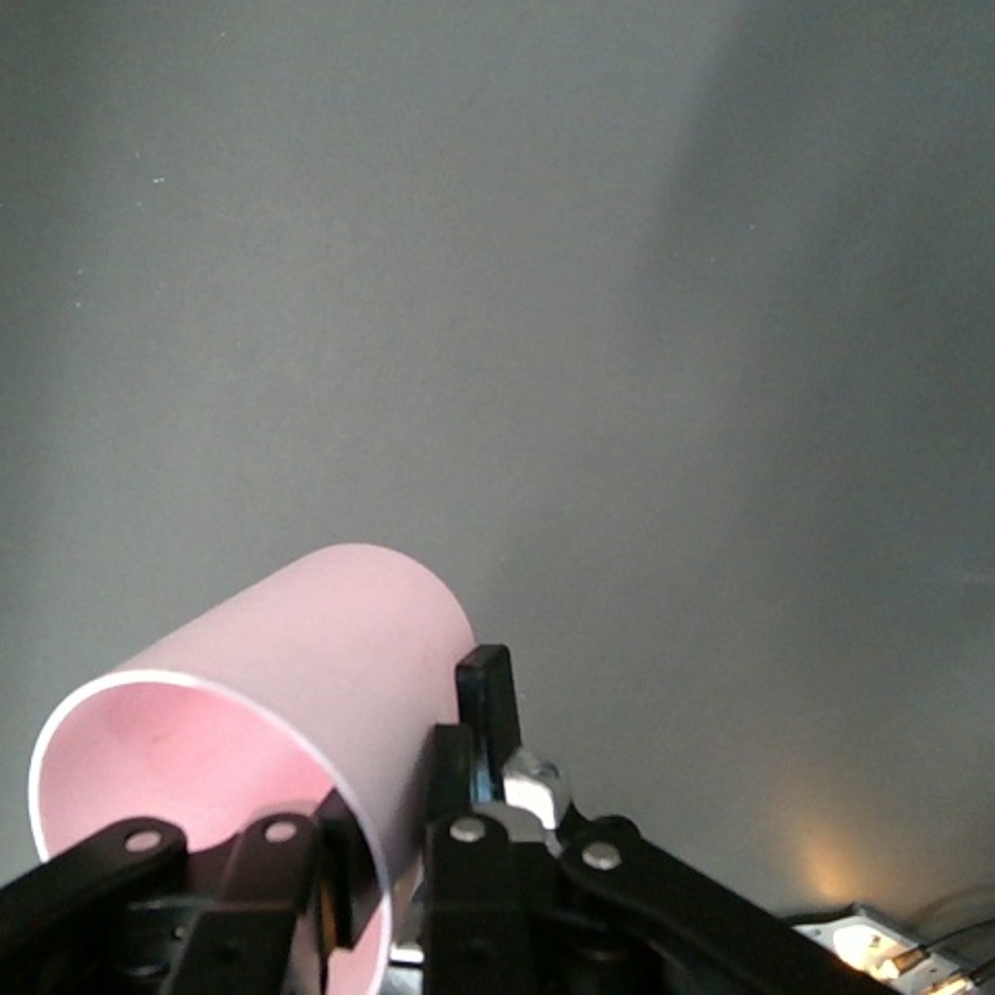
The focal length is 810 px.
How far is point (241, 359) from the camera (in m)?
0.528
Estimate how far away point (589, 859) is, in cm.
11.0
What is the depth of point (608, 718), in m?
0.644
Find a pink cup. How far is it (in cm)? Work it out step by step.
Location: (309, 685)
Opposite edges: (77, 688), (419, 788)
Size in the image = √((419 − 77)² + (788 − 688)²) = 356 px
Actual size ≈ 6.3 cm
Distance = focal length × actual size ÷ size in the image = 810 × 6.3 ÷ 356 = 14.3 cm
